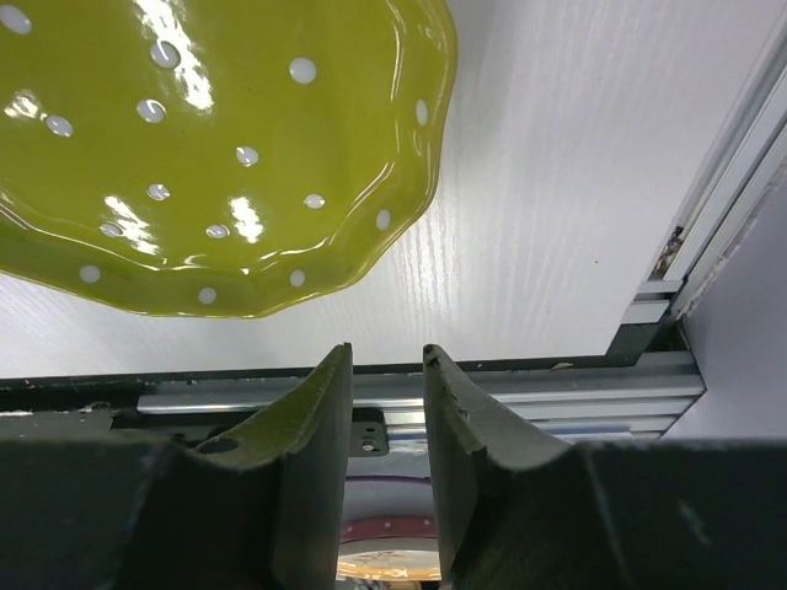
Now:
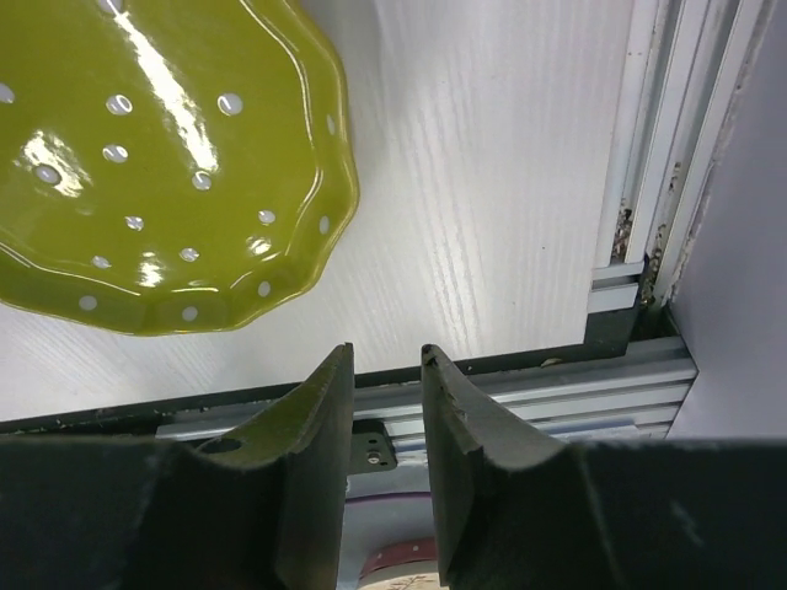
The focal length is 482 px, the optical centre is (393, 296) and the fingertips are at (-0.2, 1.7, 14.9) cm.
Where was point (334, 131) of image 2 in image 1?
[426, 120]
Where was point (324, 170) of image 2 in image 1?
[396, 160]
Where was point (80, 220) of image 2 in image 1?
[93, 181]
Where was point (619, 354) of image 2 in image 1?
[629, 364]
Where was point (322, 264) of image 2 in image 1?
[373, 261]
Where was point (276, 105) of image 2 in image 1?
[357, 80]
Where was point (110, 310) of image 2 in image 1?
[114, 284]
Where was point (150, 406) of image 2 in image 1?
[134, 376]
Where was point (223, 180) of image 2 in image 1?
[272, 155]
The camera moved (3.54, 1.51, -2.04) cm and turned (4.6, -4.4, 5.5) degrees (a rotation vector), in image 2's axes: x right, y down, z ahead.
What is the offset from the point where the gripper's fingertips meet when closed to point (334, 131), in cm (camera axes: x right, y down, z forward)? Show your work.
Same point in image 1: (426, 120)
Lens distortion: small
Corrected for the turn = (426, 120) rotated by (-4.6, 4.4, -5.5) degrees = (447, 158)
Shift in x = 447 - 334 = 113 px
Pixels from centre = 447 - 393 = 54 px
Depth = (focal length * move right - pixels from centre * move ahead) / shift = (482 * 3.54 - 54 * (-2.04)) / 113 = (1706.28 - (-110.16)) / 113 = 1816.44 / 113 = 16.1 cm
Right of the camera = (x - centre x) * depth / focal length = (334 - 393) * 16.1 / 482 = -2.0 cm
Down from the camera = (y - centre y) * depth / focal length = (131 - 296) * 16.1 / 482 = -5.5 cm
From the fingertips = (right, down, depth) - fingertips = (-2.0, -5.5, 16.1) - (-0.2, 1.7, 14.9) = (-1.8, -7.2, 1.2) cm
Would the fingertips close on that exact spot? no
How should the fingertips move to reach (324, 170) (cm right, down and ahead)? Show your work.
Same point in image 1: (396, 160)
Lens distortion: small
Corrected for the turn = (396, 160) rotated by (-4.6, 4.4, -5.5) degrees = (422, 199)
Shift in x = 422 - 324 = 98 px
Pixels from centre = 422 - 393 = 29 px
Depth = (focal length * move right - pixels from centre * move ahead) / shift = (482 * 3.54 - 29 * (-2.04)) / 98 = (1706.28 - (-59.16)) / 98 = 1765.44 / 98 = 18.0 cm
Right of the camera = (x - centre x) * depth / focal length = (324 - 393) * 18.0 / 482 = -2.6 cm
Down from the camera = (y - centre y) * depth / focal length = (170 - 296) * 18.0 / 482 = -4.7 cm
From the fingertips = (right, down, depth) - fingertips = (-2.6, -4.7, 18.0) - (-0.2, 1.7, 14.9) = (-2.4, -6.4, 3.1) cm
Would the fingertips close on that exact spot? no
